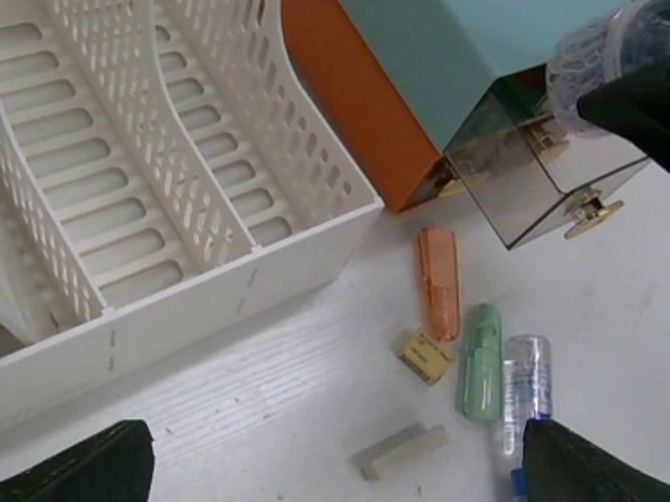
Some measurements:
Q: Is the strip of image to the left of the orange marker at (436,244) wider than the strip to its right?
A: Yes.
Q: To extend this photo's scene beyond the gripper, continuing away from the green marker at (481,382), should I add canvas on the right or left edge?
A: Left.
